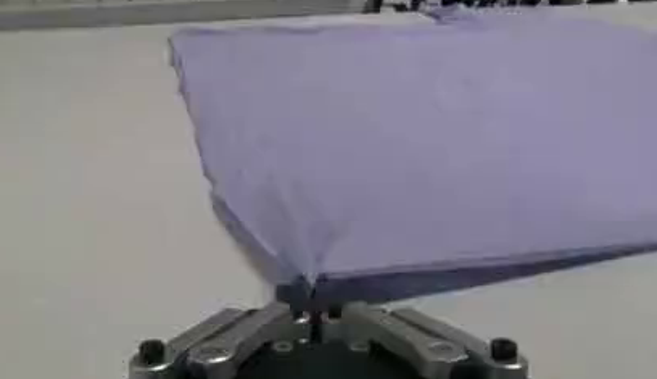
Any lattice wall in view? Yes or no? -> No.
